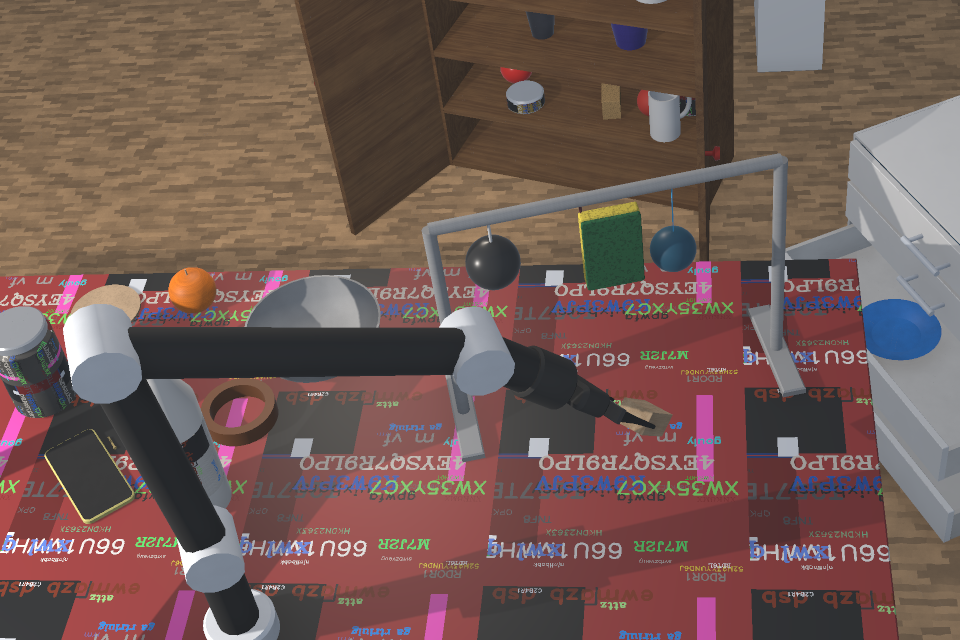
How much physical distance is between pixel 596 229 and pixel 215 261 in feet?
5.775

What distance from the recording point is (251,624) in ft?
5.696

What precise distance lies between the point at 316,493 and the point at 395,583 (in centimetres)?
18.3

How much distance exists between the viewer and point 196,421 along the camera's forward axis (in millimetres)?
1807

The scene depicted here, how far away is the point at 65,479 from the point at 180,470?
50.2 centimetres

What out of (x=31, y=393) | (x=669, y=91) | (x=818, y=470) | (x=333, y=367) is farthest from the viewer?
(x=669, y=91)

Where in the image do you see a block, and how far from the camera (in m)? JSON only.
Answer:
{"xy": [646, 415], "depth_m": 1.696}

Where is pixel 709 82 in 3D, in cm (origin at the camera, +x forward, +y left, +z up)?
(306.7, -47.0, 48.6)

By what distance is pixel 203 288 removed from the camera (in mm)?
2145

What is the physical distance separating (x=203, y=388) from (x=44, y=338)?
0.223 m

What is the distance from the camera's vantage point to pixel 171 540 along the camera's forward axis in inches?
74.45

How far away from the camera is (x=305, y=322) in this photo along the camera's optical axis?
2.126m

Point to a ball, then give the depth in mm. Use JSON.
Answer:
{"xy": [673, 249], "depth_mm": 1801}

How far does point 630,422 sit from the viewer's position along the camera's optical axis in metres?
1.661

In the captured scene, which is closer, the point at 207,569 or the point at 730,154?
the point at 207,569

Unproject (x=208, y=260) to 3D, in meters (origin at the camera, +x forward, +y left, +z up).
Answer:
(3.365, 0.610, 0.134)

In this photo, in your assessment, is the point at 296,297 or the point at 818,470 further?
the point at 296,297

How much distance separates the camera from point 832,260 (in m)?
2.100

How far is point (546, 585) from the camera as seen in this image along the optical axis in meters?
1.774
